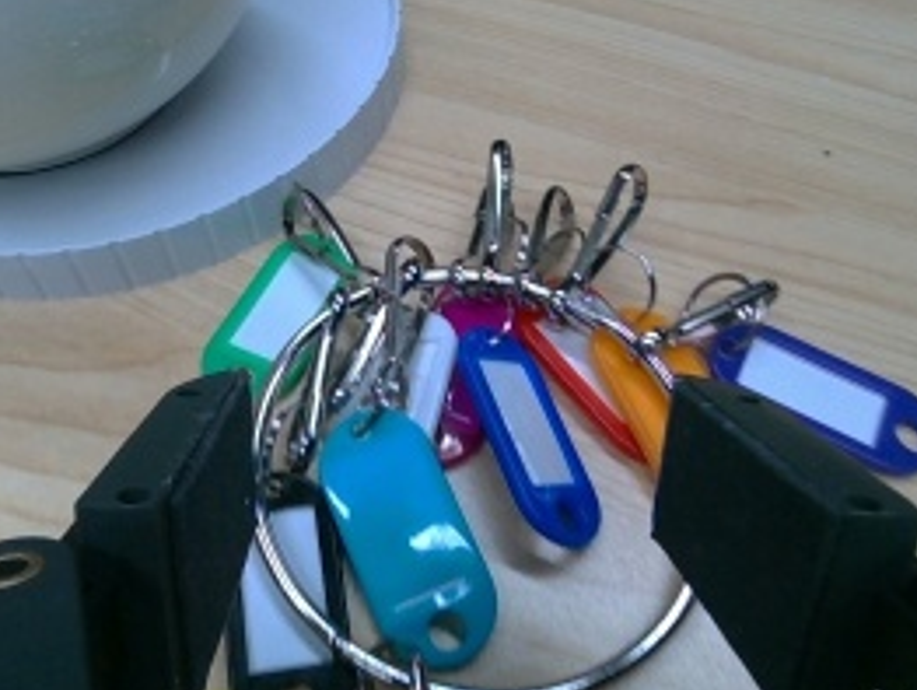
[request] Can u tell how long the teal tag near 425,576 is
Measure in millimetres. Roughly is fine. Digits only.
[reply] 47
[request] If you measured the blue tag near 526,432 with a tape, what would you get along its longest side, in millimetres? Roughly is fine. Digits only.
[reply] 47
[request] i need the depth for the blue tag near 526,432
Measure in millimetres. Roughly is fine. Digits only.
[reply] 144
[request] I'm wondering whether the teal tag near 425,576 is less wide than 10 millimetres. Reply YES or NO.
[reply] NO.
